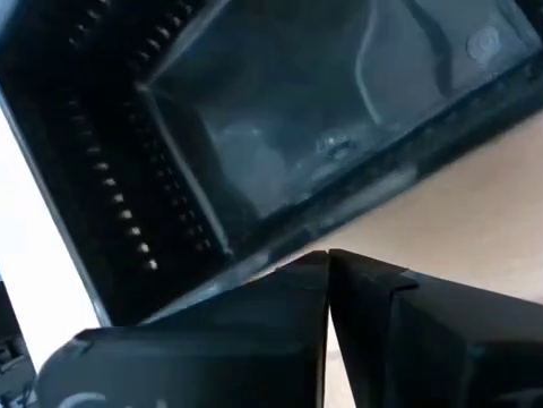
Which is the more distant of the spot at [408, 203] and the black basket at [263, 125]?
black basket at [263, 125]
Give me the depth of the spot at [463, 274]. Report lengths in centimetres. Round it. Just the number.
12
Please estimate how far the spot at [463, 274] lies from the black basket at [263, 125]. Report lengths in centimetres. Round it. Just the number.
9
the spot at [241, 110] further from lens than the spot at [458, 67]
yes
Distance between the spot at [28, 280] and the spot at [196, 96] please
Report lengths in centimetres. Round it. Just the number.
17
